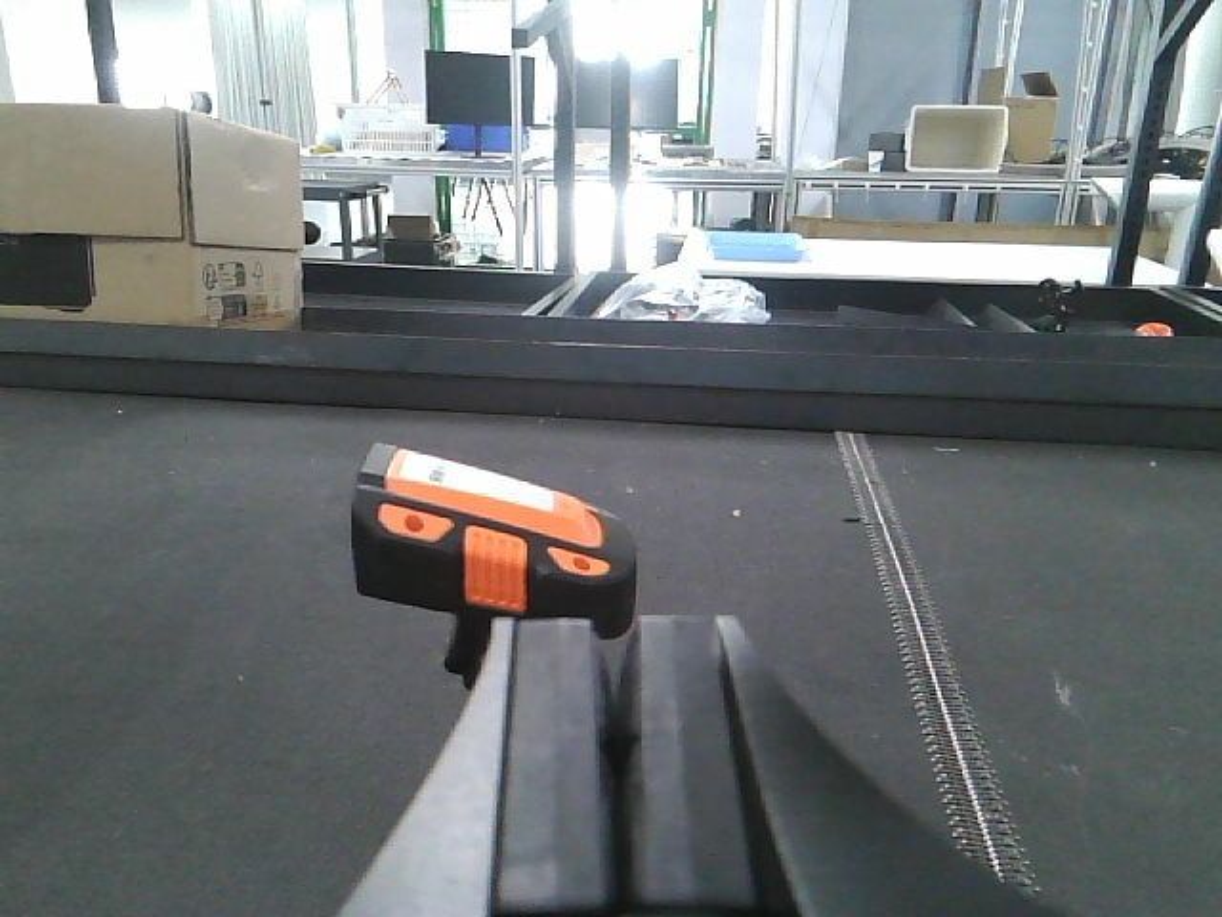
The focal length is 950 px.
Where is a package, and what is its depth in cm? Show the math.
Location: (155, 218)
Edges: (145, 321), (154, 111)
Size in pixels = sqrt((154 - 145)**2 + (321 - 111)**2) = 210 px
True size ~ 21.6 cm
Distance from the camera = focal length * true size / size in pixels = 950 * 21.6 / 210 = 97.7 cm
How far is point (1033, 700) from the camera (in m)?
0.52
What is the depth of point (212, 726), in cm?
48.7
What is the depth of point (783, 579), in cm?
64.1
